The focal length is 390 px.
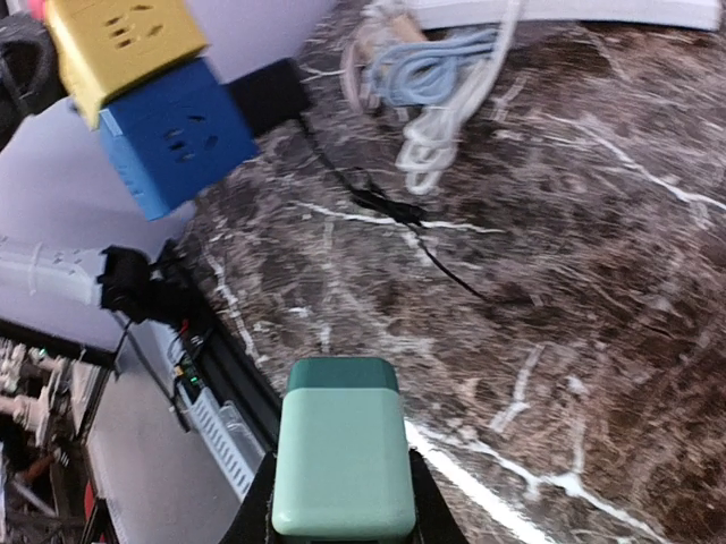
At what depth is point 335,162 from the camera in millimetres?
458

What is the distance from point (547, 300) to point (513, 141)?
150mm

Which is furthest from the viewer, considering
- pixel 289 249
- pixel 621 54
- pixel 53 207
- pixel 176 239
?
pixel 176 239

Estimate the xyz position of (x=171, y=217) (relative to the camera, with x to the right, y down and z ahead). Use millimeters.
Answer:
(-350, -108, 694)

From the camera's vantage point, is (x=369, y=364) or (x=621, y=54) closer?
(x=369, y=364)

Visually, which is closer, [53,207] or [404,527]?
[404,527]

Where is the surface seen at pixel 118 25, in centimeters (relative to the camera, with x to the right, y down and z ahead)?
(-9.8, -10.4, 12.0)

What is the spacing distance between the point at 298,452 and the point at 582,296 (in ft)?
0.798

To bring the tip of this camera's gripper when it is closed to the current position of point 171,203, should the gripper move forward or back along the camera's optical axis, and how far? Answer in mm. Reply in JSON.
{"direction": "forward", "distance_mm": 67}

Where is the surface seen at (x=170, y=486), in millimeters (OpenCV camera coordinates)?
(-256, 302, 451)

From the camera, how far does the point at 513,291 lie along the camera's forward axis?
274 millimetres

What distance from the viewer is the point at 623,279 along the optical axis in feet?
0.733

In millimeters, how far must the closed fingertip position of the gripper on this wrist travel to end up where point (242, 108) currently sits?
170

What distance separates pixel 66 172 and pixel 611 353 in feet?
2.511

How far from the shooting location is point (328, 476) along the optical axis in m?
0.063

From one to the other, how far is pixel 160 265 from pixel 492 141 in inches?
24.88

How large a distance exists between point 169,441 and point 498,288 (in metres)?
0.487

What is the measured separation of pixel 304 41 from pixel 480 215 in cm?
59.5

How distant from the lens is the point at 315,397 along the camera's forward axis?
0.079 metres

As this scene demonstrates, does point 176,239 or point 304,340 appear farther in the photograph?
point 176,239

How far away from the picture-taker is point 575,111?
28.2cm

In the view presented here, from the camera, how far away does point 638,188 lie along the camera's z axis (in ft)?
0.760

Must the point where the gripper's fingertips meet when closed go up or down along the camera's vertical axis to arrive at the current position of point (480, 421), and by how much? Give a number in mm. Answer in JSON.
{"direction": "down", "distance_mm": 54}

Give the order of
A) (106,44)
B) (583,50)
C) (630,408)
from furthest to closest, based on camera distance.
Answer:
(583,50)
(630,408)
(106,44)

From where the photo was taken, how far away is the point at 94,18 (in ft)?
0.371

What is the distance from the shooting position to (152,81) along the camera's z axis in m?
0.140

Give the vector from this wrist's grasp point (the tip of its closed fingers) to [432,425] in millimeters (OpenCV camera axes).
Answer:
(61, 64, 184)
